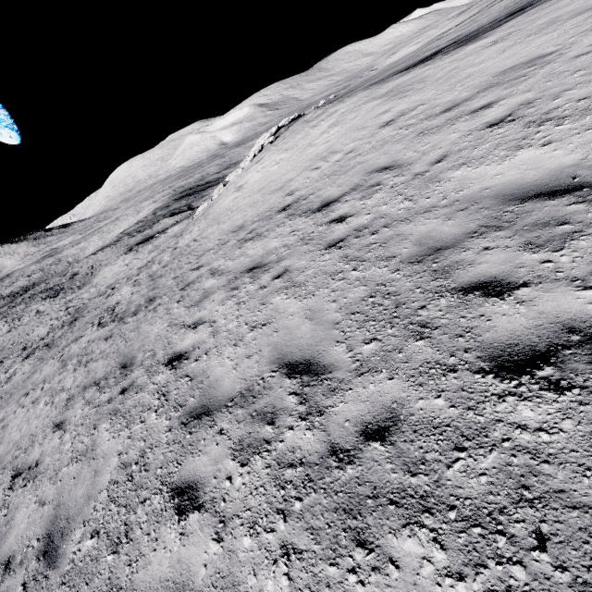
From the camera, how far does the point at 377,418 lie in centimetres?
280

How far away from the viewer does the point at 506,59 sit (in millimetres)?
8000

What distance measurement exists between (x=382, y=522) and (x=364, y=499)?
0.20 meters

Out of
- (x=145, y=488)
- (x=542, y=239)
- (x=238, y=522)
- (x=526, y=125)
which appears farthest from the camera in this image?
(x=526, y=125)

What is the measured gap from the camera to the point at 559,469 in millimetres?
1926

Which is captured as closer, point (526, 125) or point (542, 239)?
point (542, 239)

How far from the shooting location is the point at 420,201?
561cm

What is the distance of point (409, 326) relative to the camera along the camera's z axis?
3.45m

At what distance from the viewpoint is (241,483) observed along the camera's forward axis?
3.08 metres

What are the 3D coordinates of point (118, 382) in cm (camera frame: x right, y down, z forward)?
(-416, 203, 696)

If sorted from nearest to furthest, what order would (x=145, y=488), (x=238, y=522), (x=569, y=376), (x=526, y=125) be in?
(x=569, y=376), (x=238, y=522), (x=145, y=488), (x=526, y=125)

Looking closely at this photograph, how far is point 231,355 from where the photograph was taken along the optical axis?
5066 mm

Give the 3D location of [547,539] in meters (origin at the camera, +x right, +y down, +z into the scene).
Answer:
(1.46, 1.42, 1.72)

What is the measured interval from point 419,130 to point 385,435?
315 inches

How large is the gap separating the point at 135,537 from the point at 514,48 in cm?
1331

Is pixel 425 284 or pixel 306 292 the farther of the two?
pixel 306 292

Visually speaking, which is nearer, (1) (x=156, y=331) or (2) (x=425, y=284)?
(2) (x=425, y=284)

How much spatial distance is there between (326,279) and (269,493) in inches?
130

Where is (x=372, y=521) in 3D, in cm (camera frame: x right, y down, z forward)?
(57, 169, 222)

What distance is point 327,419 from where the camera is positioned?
10.2ft

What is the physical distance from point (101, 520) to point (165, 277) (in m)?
10.1

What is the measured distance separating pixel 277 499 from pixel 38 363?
63.7 ft

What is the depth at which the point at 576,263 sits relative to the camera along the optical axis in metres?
2.98
